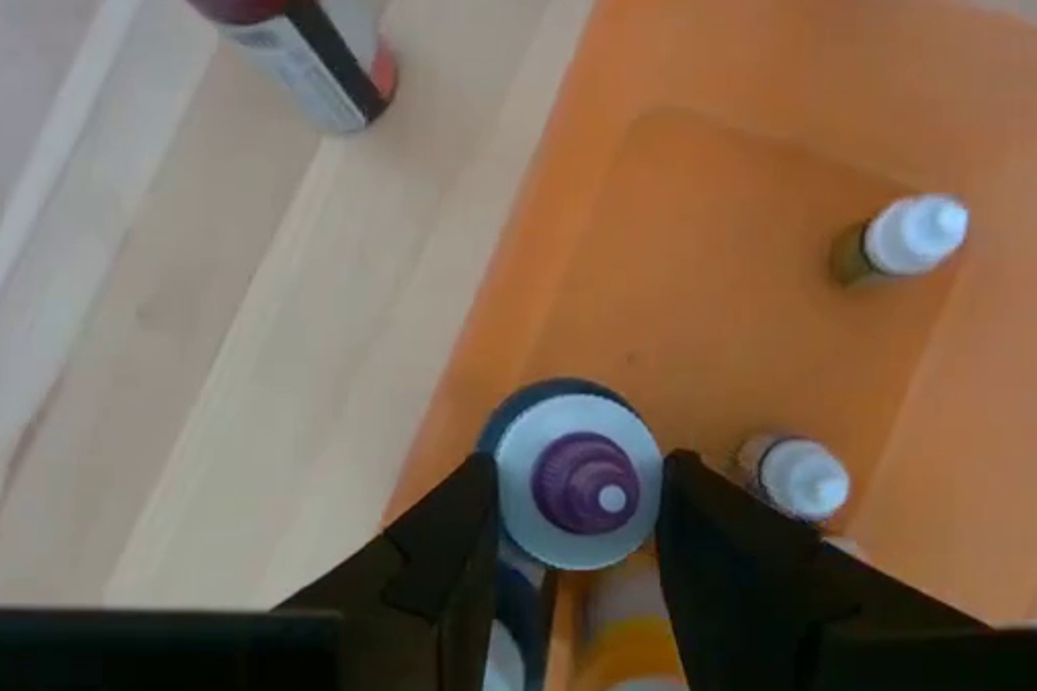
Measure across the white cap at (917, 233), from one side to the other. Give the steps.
Actual size ≈ 1.9 cm
Edges: (917, 197), (917, 273)
Size in pixels = 273 - 197 = 76 px
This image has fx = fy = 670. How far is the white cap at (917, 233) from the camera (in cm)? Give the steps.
Distance from the camera = focal length · actual size / size in pixels = 670 · 1.9 / 76 = 16.8 cm
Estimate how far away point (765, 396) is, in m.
0.202
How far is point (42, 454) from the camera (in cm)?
23.0
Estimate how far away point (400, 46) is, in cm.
21.8
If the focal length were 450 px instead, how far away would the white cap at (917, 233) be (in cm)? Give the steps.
Distance from the camera = focal length · actual size / size in pixels = 450 · 1.9 / 76 = 11.2 cm
